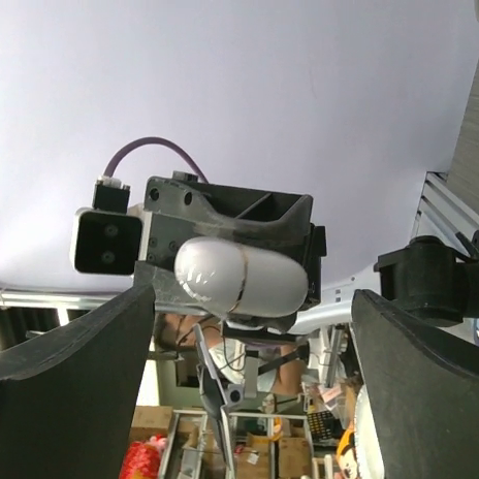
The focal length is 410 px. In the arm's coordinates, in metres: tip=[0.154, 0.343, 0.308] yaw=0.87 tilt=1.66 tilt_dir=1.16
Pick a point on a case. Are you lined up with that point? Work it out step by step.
Case: pixel (243, 277)
Going straight down, the gripper lands: right of the image
Gap right in the image: about 0.001 m
Gap up in the image: about -0.019 m
Image right, in the arm's axes = (cos(yaw), sin(yaw)) = (cos(0.87), sin(0.87)) = (0.645, 0.764)
Image up, in the arm's axes = (-sin(yaw), cos(yaw)) = (-0.764, 0.645)
Move = gap right * image right + gap up * image up = 0.001 * (0.645, 0.764) + (-0.019) * (-0.764, 0.645) = (0.015, -0.011) m
Goal = tip + move = (0.154, 0.343) + (0.015, -0.011) = (0.169, 0.332) m
Distance to move = sqrt(0.015^2 + (-0.011)^2) = 0.019 m
Lined up (within 0.02 m)? 0.019 < 0.02, so yes
